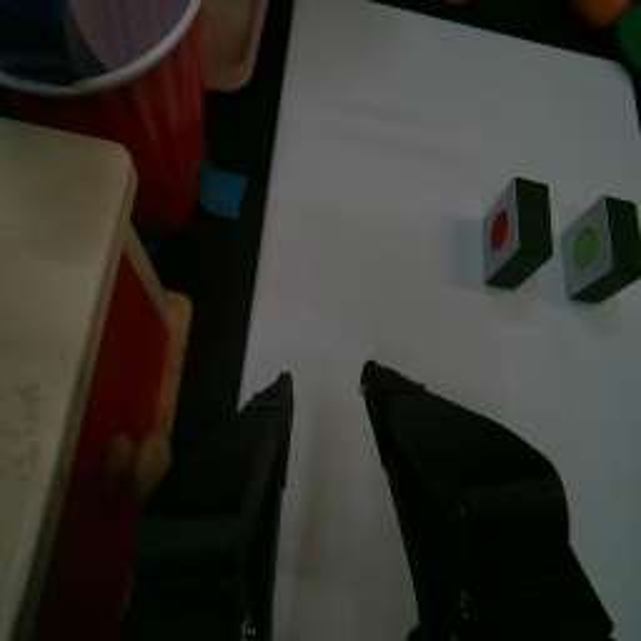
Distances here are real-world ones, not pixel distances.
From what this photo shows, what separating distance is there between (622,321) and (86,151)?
28.2 centimetres

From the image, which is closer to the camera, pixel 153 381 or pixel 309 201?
pixel 153 381

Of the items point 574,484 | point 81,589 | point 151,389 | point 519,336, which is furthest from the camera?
point 519,336

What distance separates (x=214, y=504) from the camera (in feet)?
0.24

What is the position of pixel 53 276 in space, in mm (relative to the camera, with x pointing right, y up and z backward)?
(-74, 9, -105)

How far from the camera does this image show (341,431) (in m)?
0.20

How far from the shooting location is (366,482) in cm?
19.2

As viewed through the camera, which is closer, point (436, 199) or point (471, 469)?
point (471, 469)

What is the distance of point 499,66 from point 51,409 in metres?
0.32

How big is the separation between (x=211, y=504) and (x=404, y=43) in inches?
11.20

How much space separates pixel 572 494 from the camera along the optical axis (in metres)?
0.20

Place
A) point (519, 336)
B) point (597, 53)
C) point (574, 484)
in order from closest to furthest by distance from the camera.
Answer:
1. point (574, 484)
2. point (519, 336)
3. point (597, 53)

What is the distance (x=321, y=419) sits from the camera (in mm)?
199

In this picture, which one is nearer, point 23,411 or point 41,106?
point 23,411

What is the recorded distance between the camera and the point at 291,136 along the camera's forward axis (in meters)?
0.25

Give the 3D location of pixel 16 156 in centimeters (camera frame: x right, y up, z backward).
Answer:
(-9.1, 3.7, -11.4)

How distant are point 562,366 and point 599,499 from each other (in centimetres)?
5.5

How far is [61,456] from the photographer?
9.5 cm

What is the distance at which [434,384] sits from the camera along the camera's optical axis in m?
0.21

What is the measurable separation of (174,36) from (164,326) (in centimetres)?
9.9

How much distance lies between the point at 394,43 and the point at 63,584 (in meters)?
0.30

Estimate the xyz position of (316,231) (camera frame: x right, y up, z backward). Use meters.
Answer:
(-0.003, 0.040, -0.229)

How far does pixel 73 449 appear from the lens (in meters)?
0.10
